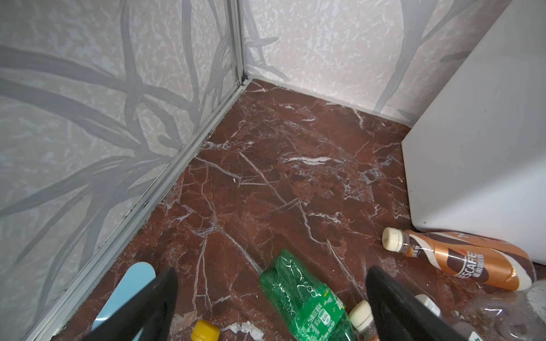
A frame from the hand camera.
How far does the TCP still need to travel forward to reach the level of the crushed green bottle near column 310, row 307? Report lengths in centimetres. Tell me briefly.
7.6 cm along the approach axis.
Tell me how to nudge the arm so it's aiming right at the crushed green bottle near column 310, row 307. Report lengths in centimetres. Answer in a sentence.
Jog 4.8 cm right and 15.6 cm down.
